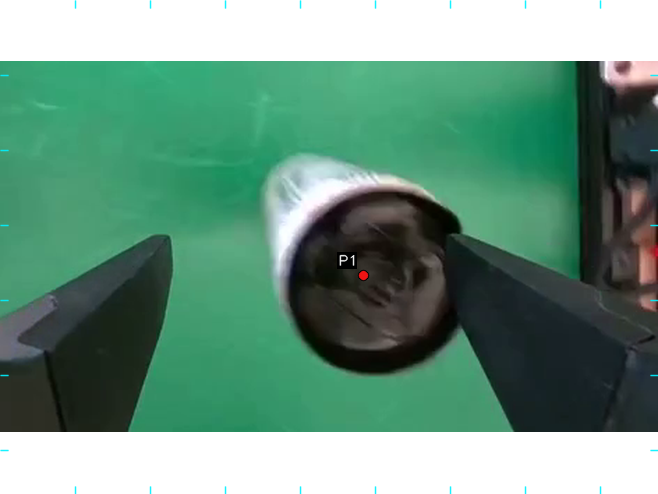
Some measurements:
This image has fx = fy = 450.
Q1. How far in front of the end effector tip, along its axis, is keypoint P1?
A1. 0.5 inches

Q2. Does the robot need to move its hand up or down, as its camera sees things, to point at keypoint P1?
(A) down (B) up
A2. A

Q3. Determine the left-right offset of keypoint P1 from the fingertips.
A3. right by 0.5 inches

